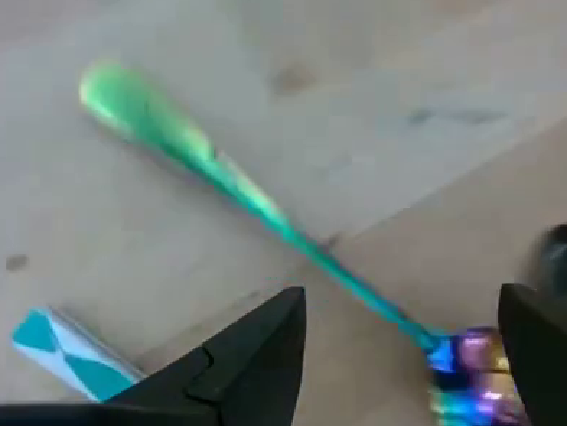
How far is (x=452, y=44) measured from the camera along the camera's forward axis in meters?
0.149

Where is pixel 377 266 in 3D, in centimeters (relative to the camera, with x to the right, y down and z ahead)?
(2.9, 1.6, 14.0)

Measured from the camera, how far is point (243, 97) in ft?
0.472

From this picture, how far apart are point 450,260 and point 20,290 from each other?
12.2cm

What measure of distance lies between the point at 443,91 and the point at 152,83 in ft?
0.295

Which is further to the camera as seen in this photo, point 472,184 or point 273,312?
point 472,184

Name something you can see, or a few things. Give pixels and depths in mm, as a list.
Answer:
- green-handled iridescent spoon (280, 221): 138 mm

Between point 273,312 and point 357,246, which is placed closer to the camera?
point 273,312

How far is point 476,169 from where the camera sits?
0.476 ft

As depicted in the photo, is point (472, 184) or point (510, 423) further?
point (472, 184)

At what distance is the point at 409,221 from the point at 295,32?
69mm

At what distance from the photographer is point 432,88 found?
147 millimetres

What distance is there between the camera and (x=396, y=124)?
145 mm

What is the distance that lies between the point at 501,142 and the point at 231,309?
101 mm

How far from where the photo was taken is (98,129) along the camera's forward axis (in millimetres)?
141

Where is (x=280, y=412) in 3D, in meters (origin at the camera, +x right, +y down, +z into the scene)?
(0.000, 0.036, 0.085)

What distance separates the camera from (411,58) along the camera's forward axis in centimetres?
14.8

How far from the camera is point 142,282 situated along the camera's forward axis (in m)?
0.137
